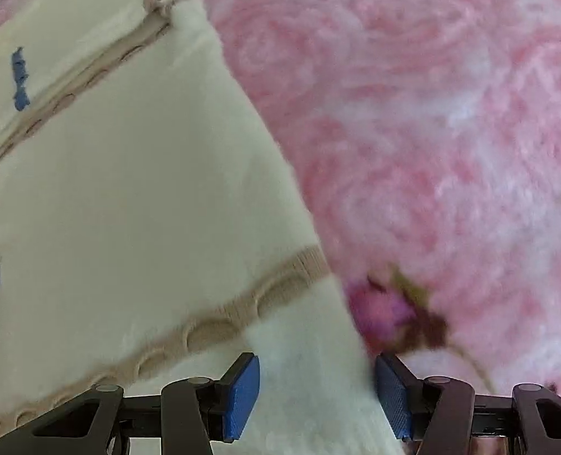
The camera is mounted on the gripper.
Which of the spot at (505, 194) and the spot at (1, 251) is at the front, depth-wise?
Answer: the spot at (505, 194)
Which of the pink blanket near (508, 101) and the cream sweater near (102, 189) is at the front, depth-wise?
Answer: the pink blanket
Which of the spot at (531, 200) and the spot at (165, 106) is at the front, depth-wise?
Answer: the spot at (531, 200)
